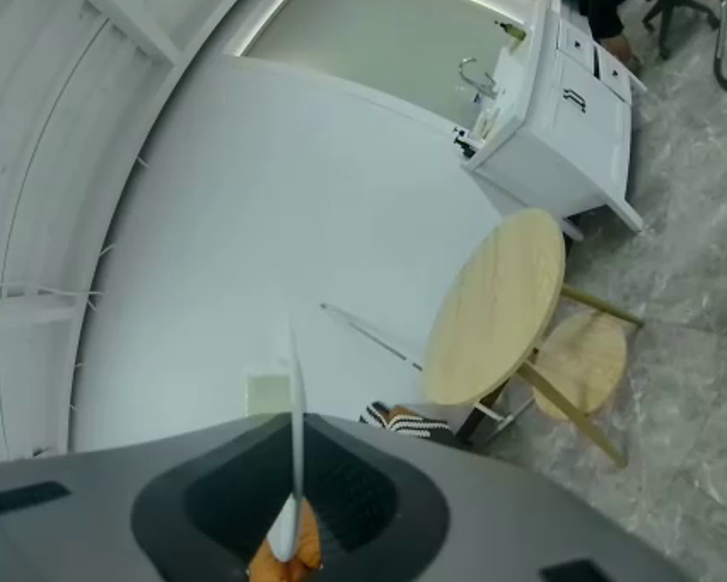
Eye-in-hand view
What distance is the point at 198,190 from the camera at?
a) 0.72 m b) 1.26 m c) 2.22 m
b)
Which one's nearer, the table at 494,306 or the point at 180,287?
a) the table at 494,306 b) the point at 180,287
a)
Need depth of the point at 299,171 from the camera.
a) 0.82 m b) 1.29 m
b)
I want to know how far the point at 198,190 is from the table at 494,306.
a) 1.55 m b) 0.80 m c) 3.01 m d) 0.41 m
a)
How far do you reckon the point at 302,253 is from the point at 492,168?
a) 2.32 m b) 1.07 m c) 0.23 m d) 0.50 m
b)
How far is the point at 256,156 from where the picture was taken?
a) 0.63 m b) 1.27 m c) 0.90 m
b)
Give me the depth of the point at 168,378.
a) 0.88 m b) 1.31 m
b)
